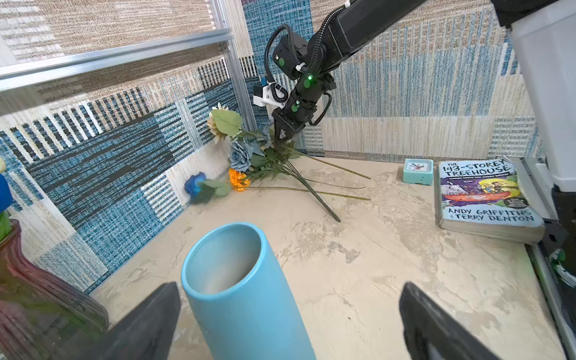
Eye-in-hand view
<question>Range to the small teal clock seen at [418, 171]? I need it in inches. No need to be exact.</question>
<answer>21 inches.</answer>
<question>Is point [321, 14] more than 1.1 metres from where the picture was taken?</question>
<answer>No.</answer>
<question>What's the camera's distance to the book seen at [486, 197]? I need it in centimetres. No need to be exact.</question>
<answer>The camera is 43 centimetres from the book seen at [486, 197].</answer>
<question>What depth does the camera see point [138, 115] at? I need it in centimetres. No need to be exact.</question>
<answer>It's about 55 centimetres away.</answer>
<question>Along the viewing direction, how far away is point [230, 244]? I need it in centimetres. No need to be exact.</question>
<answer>Its depth is about 22 centimetres.</answer>
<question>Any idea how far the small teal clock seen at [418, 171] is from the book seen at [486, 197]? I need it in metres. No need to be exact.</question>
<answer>approx 0.13 metres</answer>
